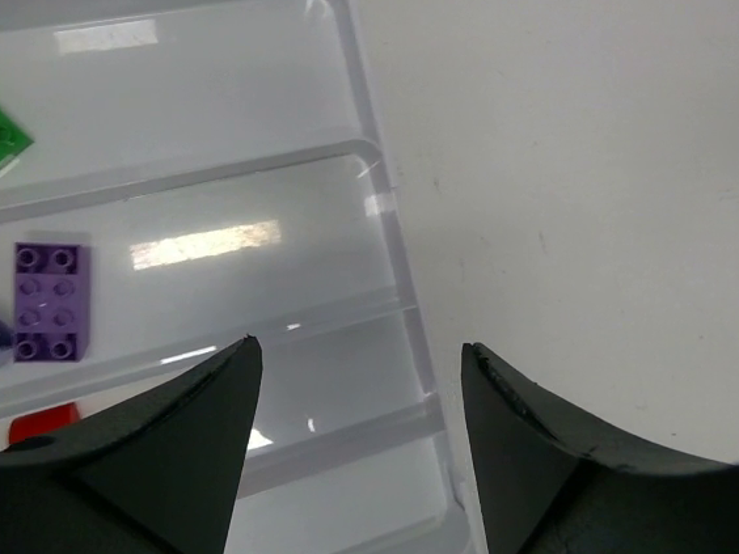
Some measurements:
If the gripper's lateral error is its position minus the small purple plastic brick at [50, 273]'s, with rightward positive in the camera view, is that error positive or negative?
positive
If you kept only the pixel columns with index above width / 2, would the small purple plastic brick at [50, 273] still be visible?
no
